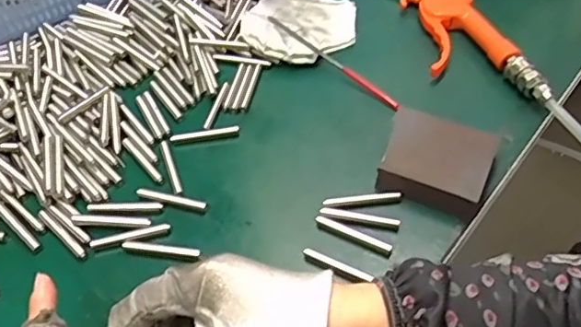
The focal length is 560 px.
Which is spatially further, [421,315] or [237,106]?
[237,106]

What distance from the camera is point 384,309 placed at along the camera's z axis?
29.3cm

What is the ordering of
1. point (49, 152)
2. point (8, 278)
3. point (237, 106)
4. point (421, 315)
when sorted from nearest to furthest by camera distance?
point (421, 315)
point (8, 278)
point (49, 152)
point (237, 106)

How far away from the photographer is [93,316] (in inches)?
15.23

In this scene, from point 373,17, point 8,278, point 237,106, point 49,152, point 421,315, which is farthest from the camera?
point 373,17

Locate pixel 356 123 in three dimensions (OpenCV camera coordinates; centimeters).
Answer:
(5.8, -3.5, 48.5)

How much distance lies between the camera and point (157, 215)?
1.408 feet

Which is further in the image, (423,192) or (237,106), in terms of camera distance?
(237,106)

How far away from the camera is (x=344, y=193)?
1.425ft

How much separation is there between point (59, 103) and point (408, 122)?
0.310m

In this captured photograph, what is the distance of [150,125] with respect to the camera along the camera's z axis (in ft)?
1.603

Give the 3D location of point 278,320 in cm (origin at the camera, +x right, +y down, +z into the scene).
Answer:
(-0.6, 8.0, 28.9)

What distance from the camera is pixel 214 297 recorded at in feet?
0.961

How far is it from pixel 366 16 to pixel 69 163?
0.328 m

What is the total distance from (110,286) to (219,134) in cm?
15.3

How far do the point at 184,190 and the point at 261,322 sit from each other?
7.15 inches

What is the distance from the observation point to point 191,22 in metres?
0.559

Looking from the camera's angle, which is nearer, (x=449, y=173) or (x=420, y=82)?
(x=449, y=173)

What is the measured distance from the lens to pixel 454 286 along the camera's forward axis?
30.6 cm

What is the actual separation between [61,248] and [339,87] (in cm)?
27.2

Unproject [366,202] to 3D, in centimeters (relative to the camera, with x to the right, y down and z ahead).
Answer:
(5.7, 2.9, 42.4)

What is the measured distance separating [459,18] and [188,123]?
0.928 ft

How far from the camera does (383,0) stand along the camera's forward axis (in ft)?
1.962
